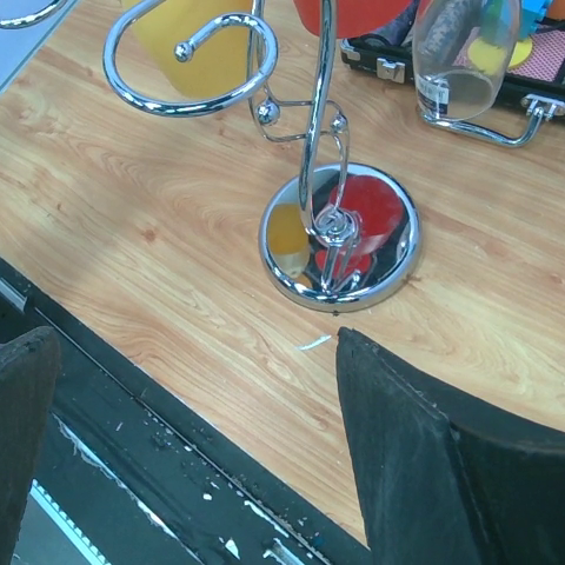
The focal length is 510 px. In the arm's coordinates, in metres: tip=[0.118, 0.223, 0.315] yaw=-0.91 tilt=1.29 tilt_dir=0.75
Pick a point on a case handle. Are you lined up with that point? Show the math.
Case handle: at (547, 108)
Spot straight below the gripper: (314, 437)
Error right in the image ≈ 0.220 m
Error up in the image ≈ 0.256 m
Image right, in the arm's axes = (cos(yaw), sin(yaw)) = (cos(-0.91), sin(-0.91)) = (0.614, -0.790)
Image up, in the arm's axes = (-sin(yaw), cos(yaw)) = (0.790, 0.614)
Move = error right × image right + error up × image up = 0.220 × (0.614, -0.790) + 0.256 × (0.790, 0.614) = (0.337, -0.017) m
Target = tip + move = (0.118, 0.223) + (0.337, -0.017) = (0.455, 0.206) m
Length of the move = √(0.337² + (-0.017)²) = 0.337 m
Lined up (within 0.02 m)? 0.337 ≥ 0.02, so no
